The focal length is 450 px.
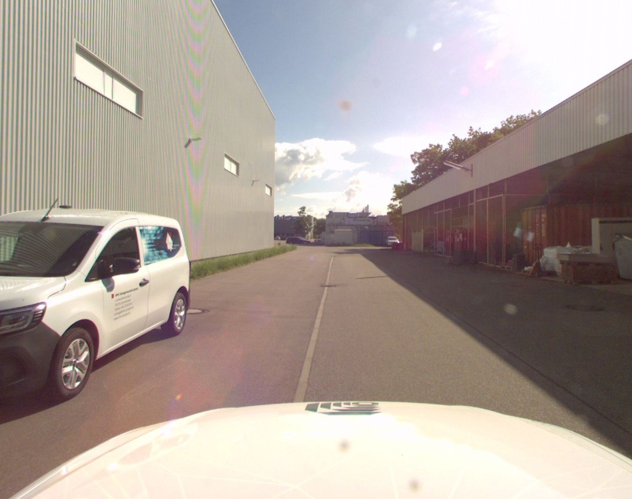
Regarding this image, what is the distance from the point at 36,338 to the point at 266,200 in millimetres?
40995

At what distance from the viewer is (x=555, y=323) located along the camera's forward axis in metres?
7.27

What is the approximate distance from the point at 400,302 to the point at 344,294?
8.03 feet

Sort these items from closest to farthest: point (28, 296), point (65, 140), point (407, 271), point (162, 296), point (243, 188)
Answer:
point (28, 296) → point (162, 296) → point (65, 140) → point (407, 271) → point (243, 188)

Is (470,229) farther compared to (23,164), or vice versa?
(470,229)

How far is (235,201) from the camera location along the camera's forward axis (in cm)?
3137

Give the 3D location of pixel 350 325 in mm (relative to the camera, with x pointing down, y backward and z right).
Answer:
(1296, -7887, 616)

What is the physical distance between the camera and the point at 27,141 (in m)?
10.6

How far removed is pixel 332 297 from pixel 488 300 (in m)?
3.84

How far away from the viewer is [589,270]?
12.7m

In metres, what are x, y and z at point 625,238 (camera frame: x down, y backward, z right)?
(-0.33, -12.96, 9.24)

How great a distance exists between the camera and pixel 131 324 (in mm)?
5323

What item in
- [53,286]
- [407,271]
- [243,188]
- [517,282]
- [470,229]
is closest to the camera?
[53,286]

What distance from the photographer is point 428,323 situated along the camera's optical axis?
25.0ft

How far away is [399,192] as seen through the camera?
5840 cm

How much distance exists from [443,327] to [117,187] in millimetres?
11847

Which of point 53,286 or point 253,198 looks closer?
point 53,286

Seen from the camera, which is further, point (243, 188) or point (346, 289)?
point (243, 188)

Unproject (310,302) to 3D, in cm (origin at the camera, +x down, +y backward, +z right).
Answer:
(124, -1078, -13)

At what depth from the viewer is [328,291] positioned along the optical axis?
43.3ft

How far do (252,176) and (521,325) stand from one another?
3216 cm

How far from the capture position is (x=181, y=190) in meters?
20.8

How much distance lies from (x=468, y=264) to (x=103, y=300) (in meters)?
20.5
